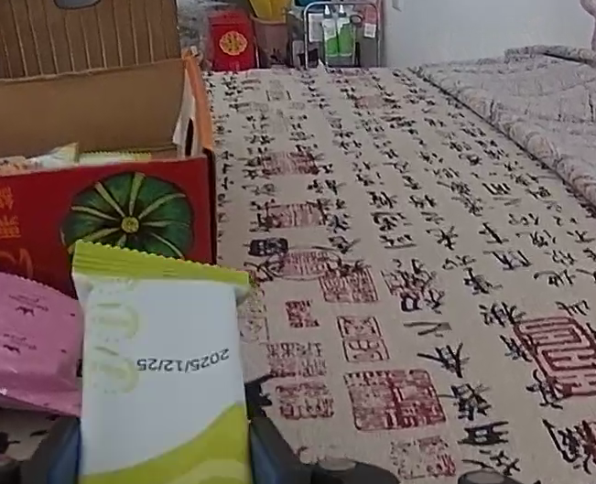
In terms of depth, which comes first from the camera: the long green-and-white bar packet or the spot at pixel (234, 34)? the long green-and-white bar packet
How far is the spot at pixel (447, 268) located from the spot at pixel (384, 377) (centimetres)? approximately 10.0 cm
